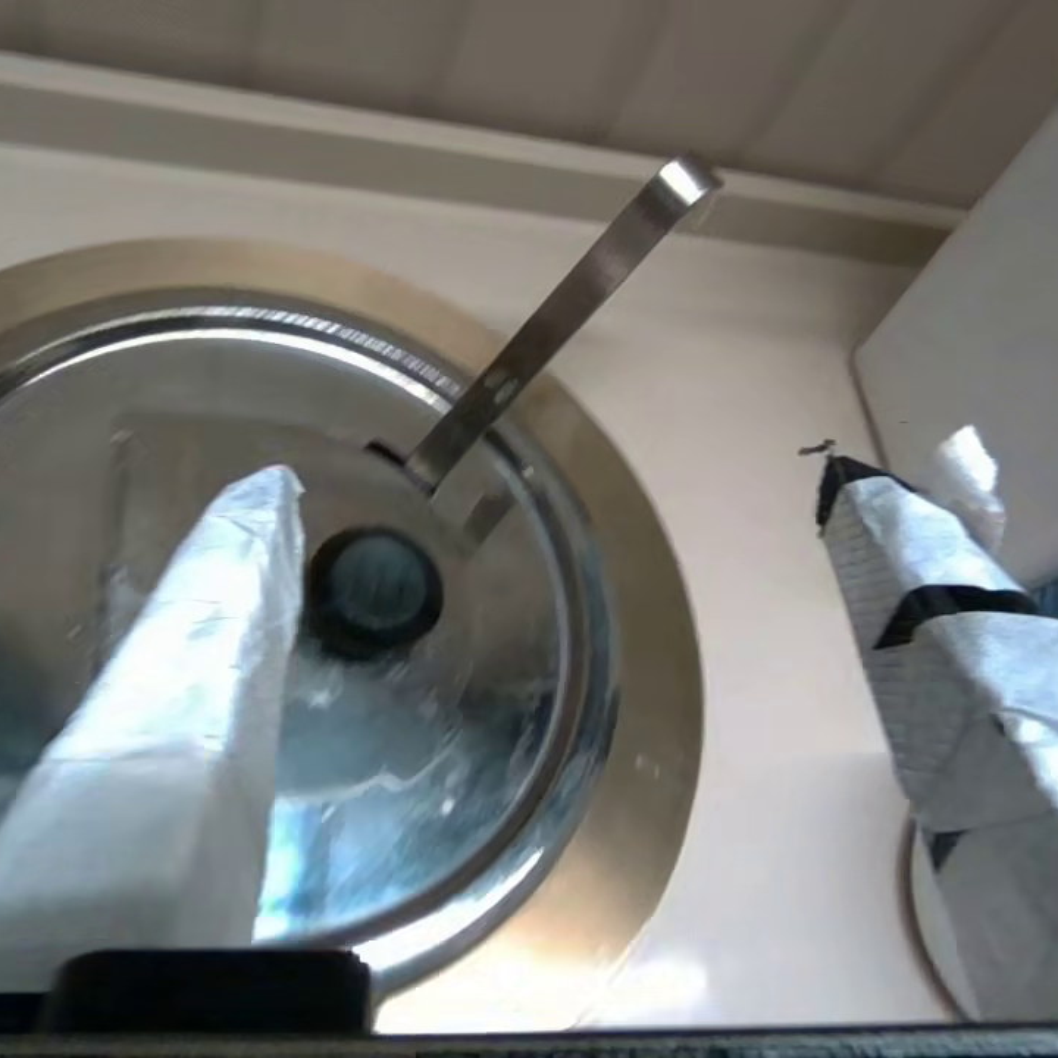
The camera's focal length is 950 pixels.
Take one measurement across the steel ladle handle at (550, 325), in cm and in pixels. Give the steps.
Real span ≈ 14.5 cm
Edge pixels: (410, 474), (703, 164)
Apparent span = sqrt((703 - 410)^2 + (474 - 164)^2) = 427 px
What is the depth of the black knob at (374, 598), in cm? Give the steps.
Real span ≈ 4.0 cm
Edge pixels: (374, 528), (374, 656)
Apparent span = 656 - 528 = 128 px
Distance = focal length * real span / apparent span = 950 * 4.0 / 128 = 29.7 cm
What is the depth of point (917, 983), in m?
0.30
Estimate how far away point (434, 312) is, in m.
0.38
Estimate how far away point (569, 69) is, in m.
0.38
